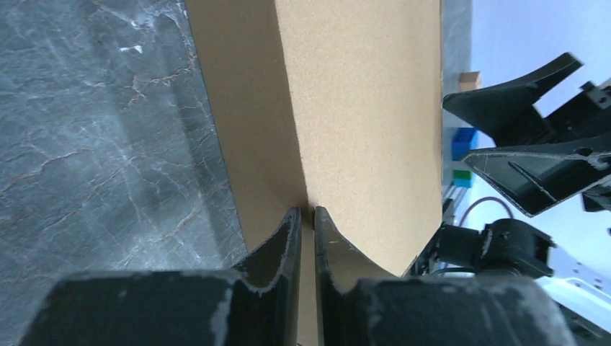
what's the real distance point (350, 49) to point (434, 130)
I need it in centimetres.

about 13.3 centimetres

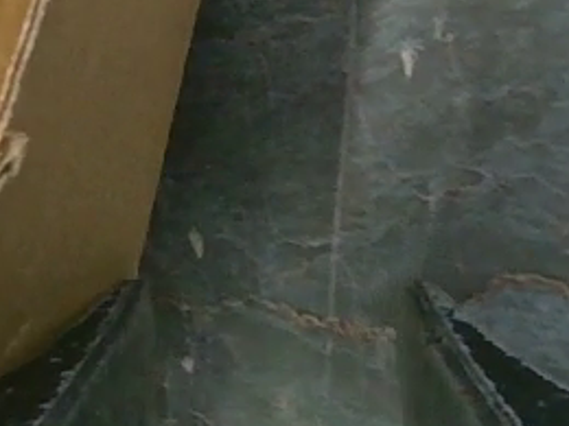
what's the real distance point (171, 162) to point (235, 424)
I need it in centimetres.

about 5.2 centimetres

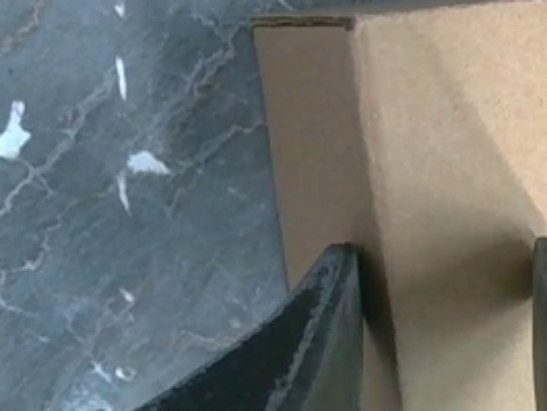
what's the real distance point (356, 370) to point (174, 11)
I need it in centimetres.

about 9.5 centimetres

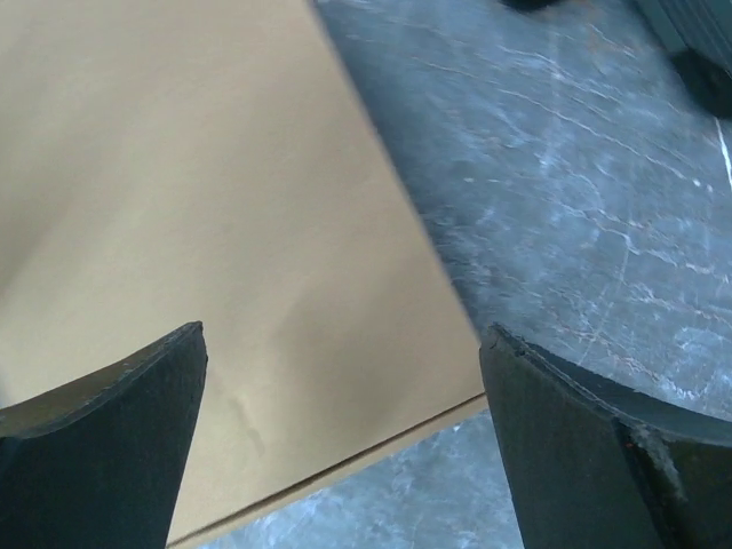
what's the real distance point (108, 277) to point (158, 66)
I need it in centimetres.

about 8.8 centimetres

